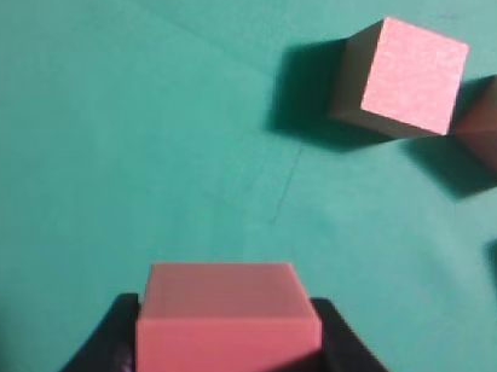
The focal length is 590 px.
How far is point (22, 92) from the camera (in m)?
0.196
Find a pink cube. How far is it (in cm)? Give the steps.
Pixel: (402, 69)
Opposite edges: (342, 64), (456, 93)
Apparent size = sqrt((456 - 342)^2 + (93 - 64)^2) = 118 px
True size ≈ 3.9 cm
Distance from the camera = focal length * true size / apparent size = 590 * 3.9 / 118 = 19.5 cm
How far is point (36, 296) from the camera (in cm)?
19.5
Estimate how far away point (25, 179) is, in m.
0.196
